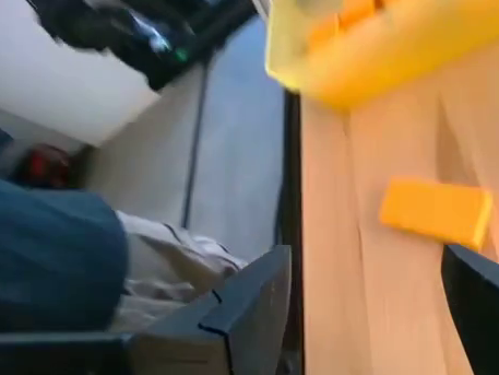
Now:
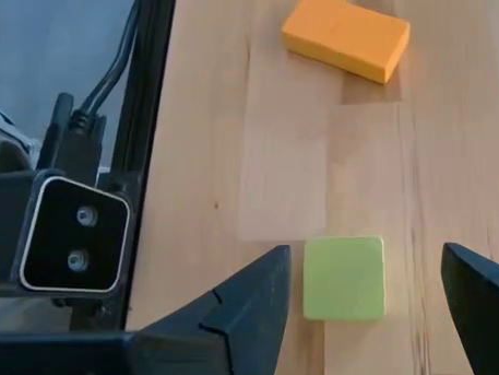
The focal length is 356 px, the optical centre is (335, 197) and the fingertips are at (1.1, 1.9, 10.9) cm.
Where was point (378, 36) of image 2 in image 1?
[462, 214]
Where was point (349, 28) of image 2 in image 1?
[435, 209]
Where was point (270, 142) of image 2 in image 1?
[389, 318]
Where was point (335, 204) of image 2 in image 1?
out of view
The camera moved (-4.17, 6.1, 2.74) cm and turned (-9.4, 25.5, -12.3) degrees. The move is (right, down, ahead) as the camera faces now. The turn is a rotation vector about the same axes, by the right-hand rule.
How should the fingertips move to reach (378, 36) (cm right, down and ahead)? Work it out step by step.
In image 1: (462, 214)
Lens distortion: small
Corrected for the turn = (462, 214) rotated by (9.4, -25.5, 12.3) degrees = (299, 164)
Shift in y = 164 - 36 = 128 px
Pixels from centre = 164 - 197 = -33 px
Depth = (focal length * move down - pixels from centre * move ahead) / shift = (356 * 6.1 - (-33) * 2.74) / 128 = (2171.6 - (-90.42)) / 128 = 2262.02 / 128 = 17.7 cm
Right of the camera = (x - centre x) * depth / focal length = (378 - 335) * 17.7 / 356 = 2.1 cm
Down from the camera = (y - centre y) * depth / focal length = (36 - 197) * 17.7 / 356 = -8.0 cm
From the fingertips = (right, down, depth) - fingertips = (2.1, -8.0, 17.7) - (1.1, 1.9, 10.9) = (1.0, -9.9, 6.8) cm
Between the fingers? no
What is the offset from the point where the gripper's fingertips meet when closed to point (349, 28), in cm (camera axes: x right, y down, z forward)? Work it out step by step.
In image 1: (435, 209)
Lens distortion: small
Corrected for the turn = (435, 209) rotated by (9.4, -25.5, 12.3) degrees = (276, 154)
Shift in y = 154 - 28 = 126 px
Pixels from centre = 154 - 197 = -43 px
Depth = (focal length * move down - pixels from centre * move ahead) / shift = (356 * 6.1 - (-43) * 2.74) / 126 = (2171.6 - (-117.82)) / 126 = 2289.42 / 126 = 18.2 cm
Right of the camera = (x - centre x) * depth / focal length = (349 - 335) * 18.2 / 356 = 0.7 cm
Down from the camera = (y - centre y) * depth / focal length = (28 - 197) * 18.2 / 356 = -8.6 cm
From the fingertips = (right, down, depth) - fingertips = (0.7, -8.6, 18.2) - (1.1, 1.9, 10.9) = (-0.4, -10.5, 7.3) cm
Between the fingers? no
